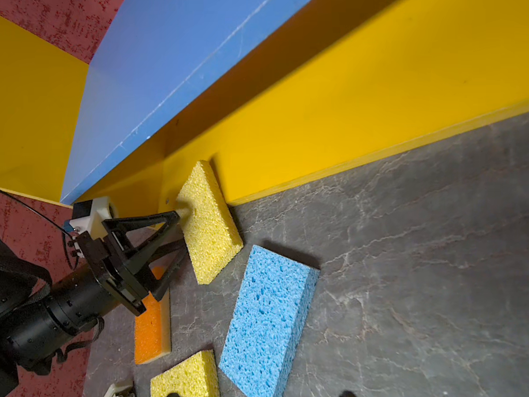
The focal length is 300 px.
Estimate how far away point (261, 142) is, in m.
0.317
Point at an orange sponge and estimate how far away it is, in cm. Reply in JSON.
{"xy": [152, 338], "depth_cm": 39.4}
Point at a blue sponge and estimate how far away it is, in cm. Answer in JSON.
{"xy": [279, 283], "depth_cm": 26.0}
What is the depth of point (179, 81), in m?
0.168
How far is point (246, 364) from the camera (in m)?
0.270
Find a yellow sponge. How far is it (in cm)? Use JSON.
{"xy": [191, 379], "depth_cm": 32.3}
